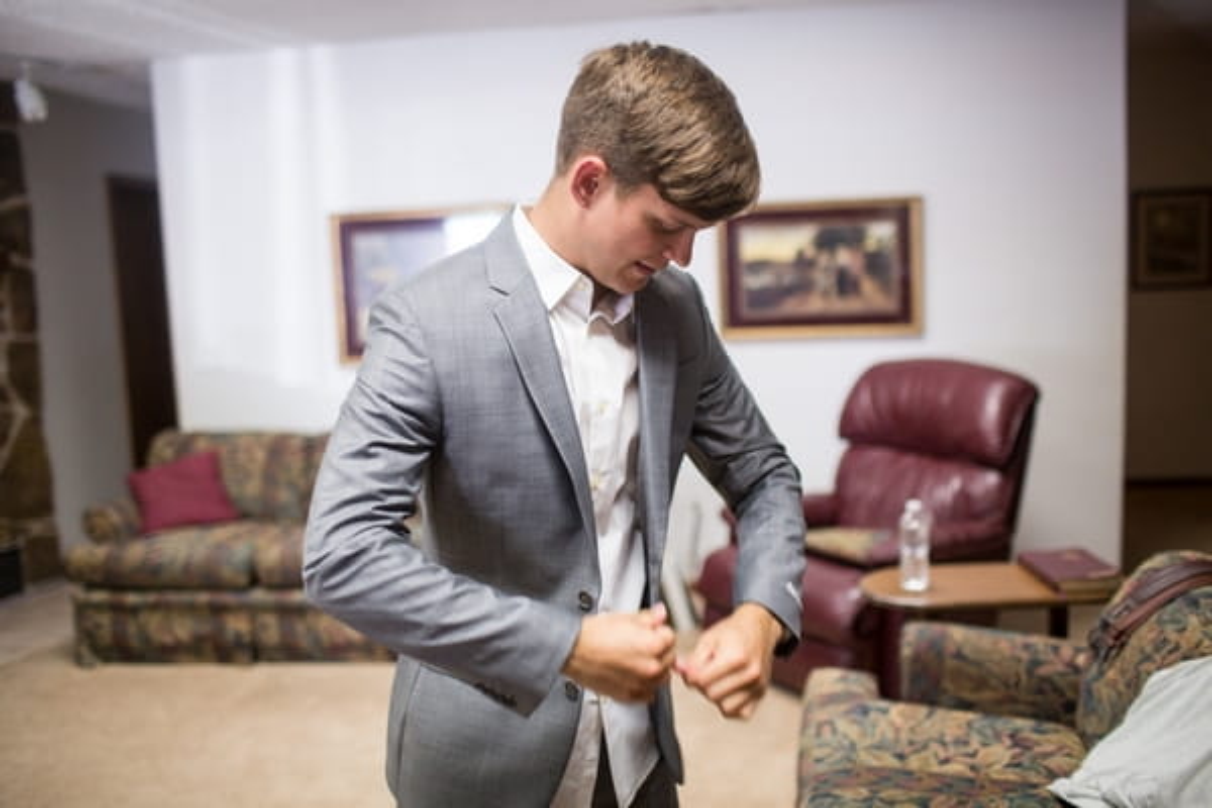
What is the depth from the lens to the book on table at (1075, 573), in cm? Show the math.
Edge pixels: (1024, 568), (1118, 568)
Physical size across the line of sight: about 26.2 cm
Size in pixels = 1118 - 1024 = 94 px
Focal length: about 960 px
Depth = focal length * physical size / size in pixels = 960 * 26.2 / 94 = 267.6 cm
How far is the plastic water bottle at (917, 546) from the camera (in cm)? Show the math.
Edge pixels: (915, 498), (913, 593)
Physical size across the line of sight: about 29.1 cm
Size in pixels = sqrt((915 - 913)^2 + (593 - 498)^2) = 95 px
Depth = focal length * physical size / size in pixels = 960 * 29.1 / 95 = 294.1 cm
